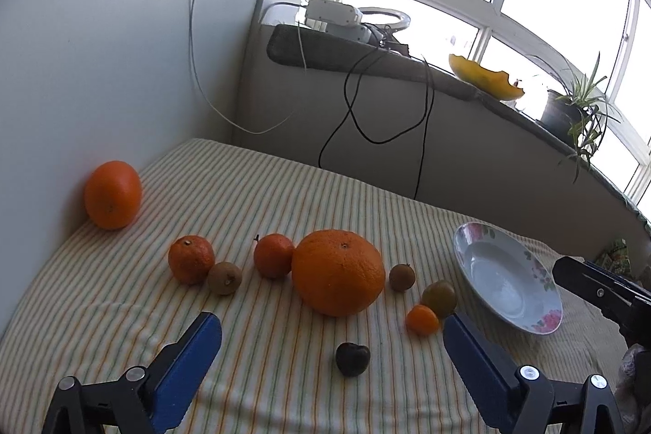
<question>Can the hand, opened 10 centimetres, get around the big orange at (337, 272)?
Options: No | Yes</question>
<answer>Yes</answer>
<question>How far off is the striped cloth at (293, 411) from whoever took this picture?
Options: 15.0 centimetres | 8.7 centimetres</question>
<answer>15.0 centimetres</answer>
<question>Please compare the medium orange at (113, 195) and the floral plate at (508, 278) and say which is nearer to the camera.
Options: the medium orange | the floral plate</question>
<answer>the medium orange</answer>
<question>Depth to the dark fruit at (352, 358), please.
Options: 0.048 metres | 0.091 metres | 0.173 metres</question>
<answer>0.173 metres</answer>
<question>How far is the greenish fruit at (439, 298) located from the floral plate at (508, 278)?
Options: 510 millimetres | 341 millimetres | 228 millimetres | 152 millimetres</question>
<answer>152 millimetres</answer>
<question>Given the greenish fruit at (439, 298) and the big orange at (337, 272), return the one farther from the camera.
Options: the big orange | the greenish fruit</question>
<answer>the greenish fruit</answer>
